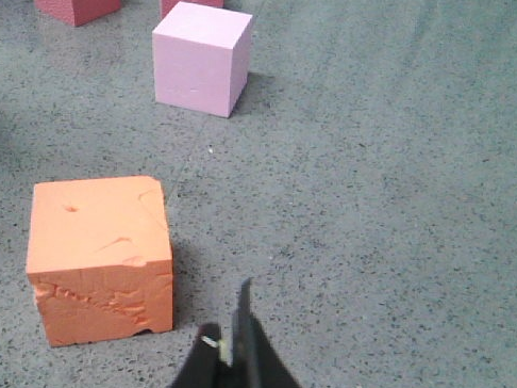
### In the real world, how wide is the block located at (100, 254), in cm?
6.2cm

